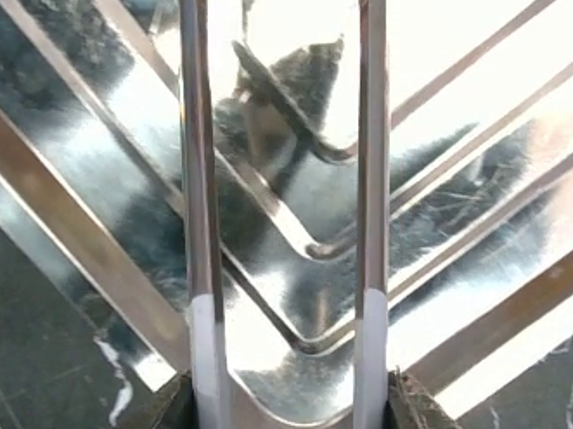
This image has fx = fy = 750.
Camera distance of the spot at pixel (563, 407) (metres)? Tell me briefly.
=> About 0.245 meters from the camera.
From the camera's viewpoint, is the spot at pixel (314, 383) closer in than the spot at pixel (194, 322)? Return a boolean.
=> False
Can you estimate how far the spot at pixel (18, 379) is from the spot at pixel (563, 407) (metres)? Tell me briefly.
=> Best guess: 0.182 meters.
